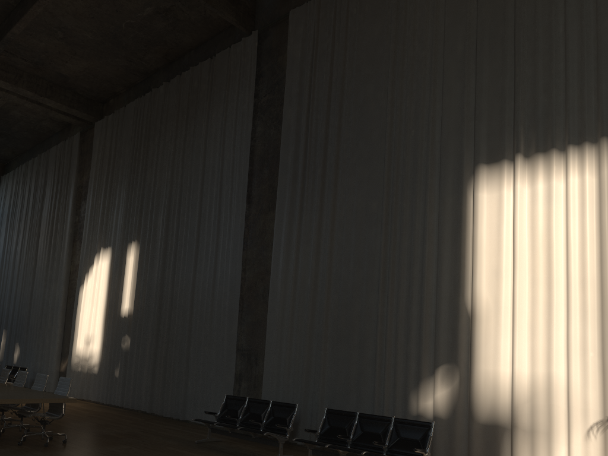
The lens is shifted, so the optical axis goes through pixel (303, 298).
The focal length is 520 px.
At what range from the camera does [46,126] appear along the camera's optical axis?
61.6 feet

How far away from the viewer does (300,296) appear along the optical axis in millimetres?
9516

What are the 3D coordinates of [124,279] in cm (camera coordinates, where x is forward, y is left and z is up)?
(1402, 481, 52)

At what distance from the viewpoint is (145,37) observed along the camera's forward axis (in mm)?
13122

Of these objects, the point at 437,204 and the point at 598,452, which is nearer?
the point at 598,452

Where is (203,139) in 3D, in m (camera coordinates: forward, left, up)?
(12.24, 2.35, 3.72)

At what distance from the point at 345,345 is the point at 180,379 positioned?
15.6 ft

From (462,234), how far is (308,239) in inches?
120

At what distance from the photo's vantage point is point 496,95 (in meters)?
7.46

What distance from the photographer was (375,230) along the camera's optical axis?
860 cm

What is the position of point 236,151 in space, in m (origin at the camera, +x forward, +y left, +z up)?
(11.42, 1.49, 3.22)

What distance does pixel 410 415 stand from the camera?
771 centimetres

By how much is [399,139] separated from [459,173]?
134cm

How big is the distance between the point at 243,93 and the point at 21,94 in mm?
8076

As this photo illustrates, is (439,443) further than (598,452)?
Yes

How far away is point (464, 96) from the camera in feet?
25.5

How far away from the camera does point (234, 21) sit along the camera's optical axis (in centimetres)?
1143

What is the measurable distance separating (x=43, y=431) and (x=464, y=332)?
21.5ft

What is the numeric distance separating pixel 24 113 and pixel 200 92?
28.8 ft

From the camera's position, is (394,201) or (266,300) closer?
(394,201)

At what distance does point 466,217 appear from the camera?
7537 mm

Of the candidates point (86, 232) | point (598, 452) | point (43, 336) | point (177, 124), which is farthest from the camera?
point (43, 336)

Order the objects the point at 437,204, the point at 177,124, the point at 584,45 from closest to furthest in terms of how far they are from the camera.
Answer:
1. the point at 584,45
2. the point at 437,204
3. the point at 177,124
